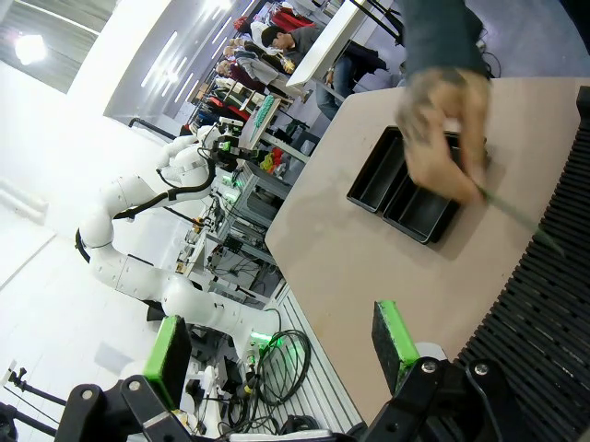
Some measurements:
Query: What's the distance from my viewpoint to pixel (78,354), in m? Number only.
Result: 2.57
Query: Tell me: pixel (241,401) or pixel (303,117), which is nearer the camera?
Result: pixel (241,401)
Query: I'd like the distance from the camera to pixel (450,270). [m] Number only.
Result: 0.42
